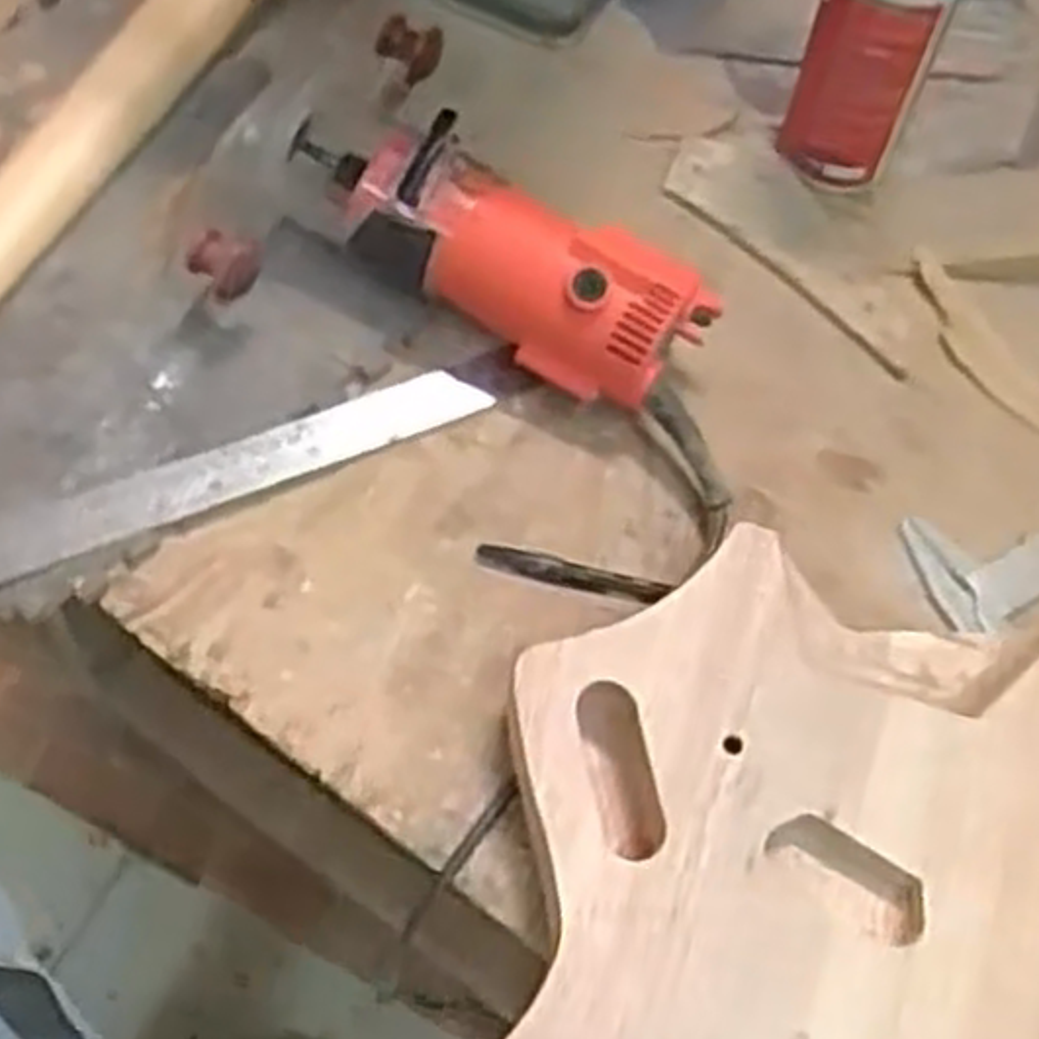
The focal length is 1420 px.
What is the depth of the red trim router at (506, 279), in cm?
72.0
